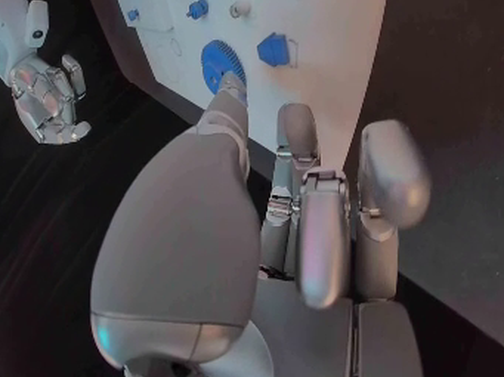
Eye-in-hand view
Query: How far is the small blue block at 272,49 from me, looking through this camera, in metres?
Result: The depth is 0.152 metres.
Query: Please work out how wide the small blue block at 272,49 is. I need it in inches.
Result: About 0.9 inches, judging by the image.
